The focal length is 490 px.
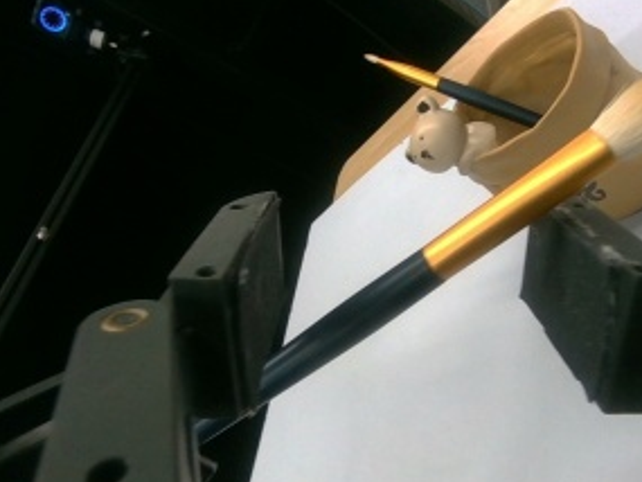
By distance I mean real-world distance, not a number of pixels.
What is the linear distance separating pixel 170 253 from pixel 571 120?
46.18 inches

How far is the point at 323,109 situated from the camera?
1465mm

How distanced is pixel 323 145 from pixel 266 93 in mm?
227

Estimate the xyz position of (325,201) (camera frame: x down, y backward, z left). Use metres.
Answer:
(-0.122, -1.526, -0.018)

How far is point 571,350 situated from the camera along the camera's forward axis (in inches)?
3.15

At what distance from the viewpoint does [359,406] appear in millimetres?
365

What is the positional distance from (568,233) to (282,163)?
145.5cm

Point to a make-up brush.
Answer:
[501,203]

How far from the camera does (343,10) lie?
135.0 centimetres

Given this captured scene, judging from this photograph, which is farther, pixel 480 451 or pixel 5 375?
pixel 5 375

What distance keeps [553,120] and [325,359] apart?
0.132 m

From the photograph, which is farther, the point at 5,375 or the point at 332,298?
the point at 5,375

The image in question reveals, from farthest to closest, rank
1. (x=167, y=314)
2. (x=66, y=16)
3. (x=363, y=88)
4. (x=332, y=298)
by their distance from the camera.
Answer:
1. (x=363, y=88)
2. (x=66, y=16)
3. (x=332, y=298)
4. (x=167, y=314)

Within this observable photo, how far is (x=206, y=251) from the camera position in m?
0.087

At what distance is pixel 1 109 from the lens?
1195mm

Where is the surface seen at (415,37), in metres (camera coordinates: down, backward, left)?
(-0.600, -1.419, -0.280)

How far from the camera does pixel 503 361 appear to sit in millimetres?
250

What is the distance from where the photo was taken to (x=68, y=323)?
1098mm
